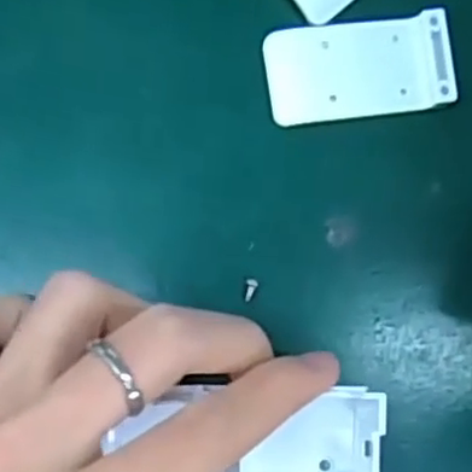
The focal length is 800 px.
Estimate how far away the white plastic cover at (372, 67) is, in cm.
24.1
